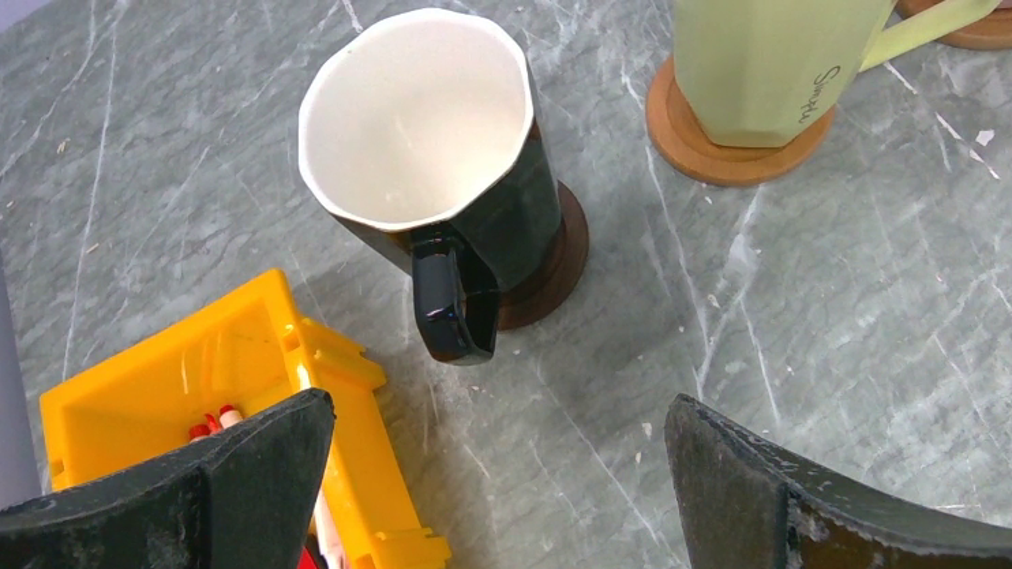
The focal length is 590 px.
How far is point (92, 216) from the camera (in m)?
0.38
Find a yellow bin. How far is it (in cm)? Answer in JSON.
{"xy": [246, 354], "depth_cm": 26.7}
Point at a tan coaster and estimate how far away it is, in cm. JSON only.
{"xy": [731, 167], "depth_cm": 28.3}
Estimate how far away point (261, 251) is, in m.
0.34
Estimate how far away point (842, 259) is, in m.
0.27
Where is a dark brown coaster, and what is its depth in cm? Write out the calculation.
Location: (543, 292)
Opposite edges: (521, 326), (580, 206)
Size in pixels = √((580 − 521)² + (326 − 206)²) = 134 px
True size ≈ 6.9 cm
Depth = focal length × true size ÷ size in pixels = 590 × 6.9 ÷ 134 = 30.4 cm
